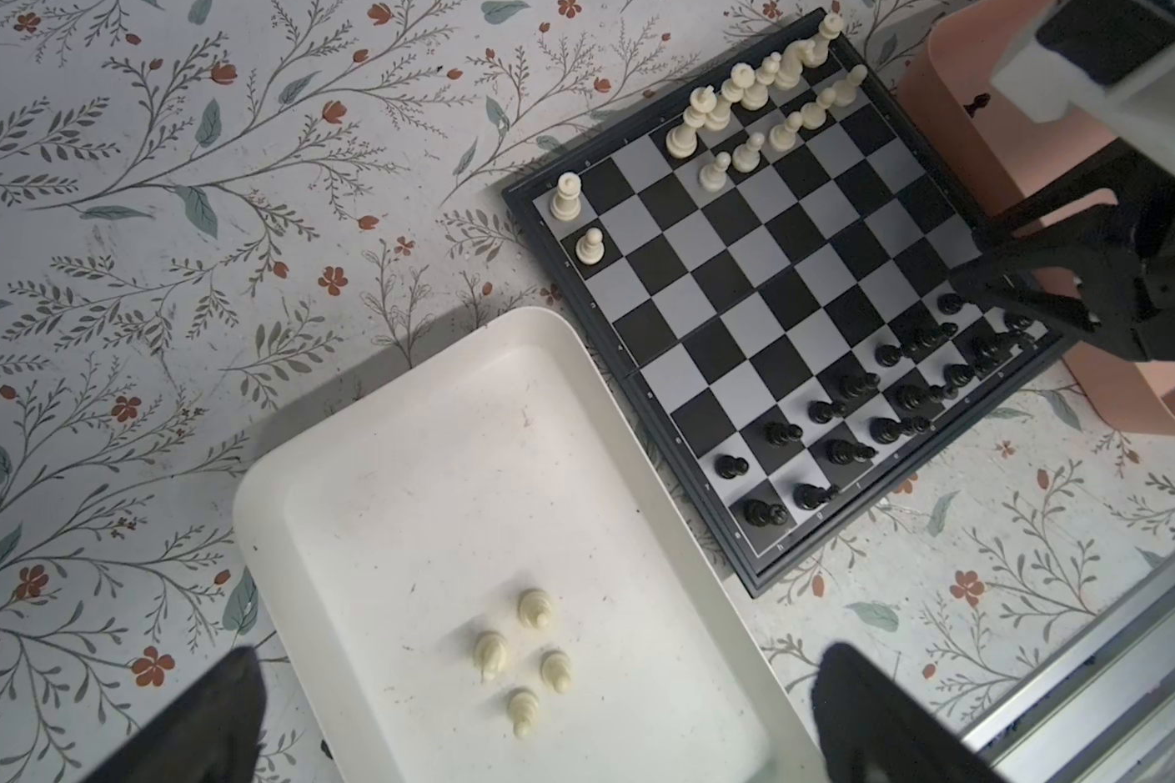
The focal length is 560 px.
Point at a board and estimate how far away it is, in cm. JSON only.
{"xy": [746, 295], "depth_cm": 32.3}
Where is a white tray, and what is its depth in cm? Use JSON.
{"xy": [479, 486], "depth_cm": 30.8}
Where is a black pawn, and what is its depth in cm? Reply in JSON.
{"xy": [785, 434], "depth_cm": 29.2}
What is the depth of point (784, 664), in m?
0.301
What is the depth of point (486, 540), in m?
0.302
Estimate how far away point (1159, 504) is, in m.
0.332
